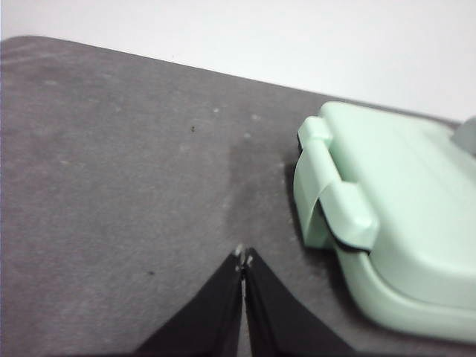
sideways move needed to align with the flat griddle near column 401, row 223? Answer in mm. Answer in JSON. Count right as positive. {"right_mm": 104}
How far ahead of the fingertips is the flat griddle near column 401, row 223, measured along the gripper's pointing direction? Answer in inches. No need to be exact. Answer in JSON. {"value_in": 4}
